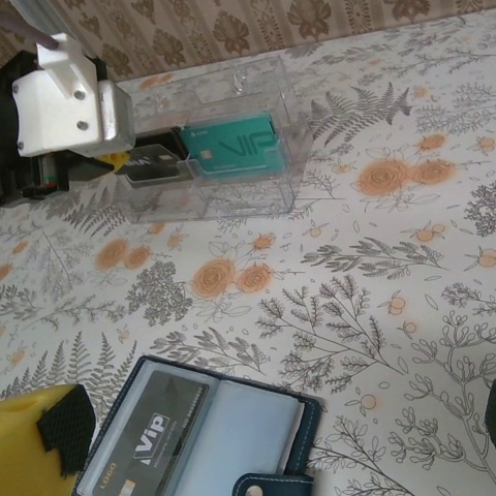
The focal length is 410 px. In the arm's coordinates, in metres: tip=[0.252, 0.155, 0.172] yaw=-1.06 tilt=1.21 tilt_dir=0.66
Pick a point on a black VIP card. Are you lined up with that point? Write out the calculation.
Black VIP card: pixel (159, 439)
Where the gripper would land if lowered vertically: below the picture
Offset right in the picture ≈ -0.147 m
Offset up in the picture ≈ 0.048 m
Picture right, in the arm's axes = (cos(yaw), sin(yaw)) = (cos(-1.06), sin(-1.06)) = (0.489, -0.872)
Picture up, in the arm's axes = (-sin(yaw), cos(yaw)) = (0.872, 0.489)
Move = offset right * picture right + offset up * picture up = -0.147 * (0.489, -0.872) + 0.048 * (0.872, 0.489) = (-0.030, 0.152) m
Target = tip + move = (0.252, 0.155) + (-0.030, 0.152) = (0.222, 0.307) m
Length of the move = sqrt((-0.030)^2 + 0.152^2) = 0.155 m
Lined up (within 0.02 m)? 0.155 >= 0.02, so no
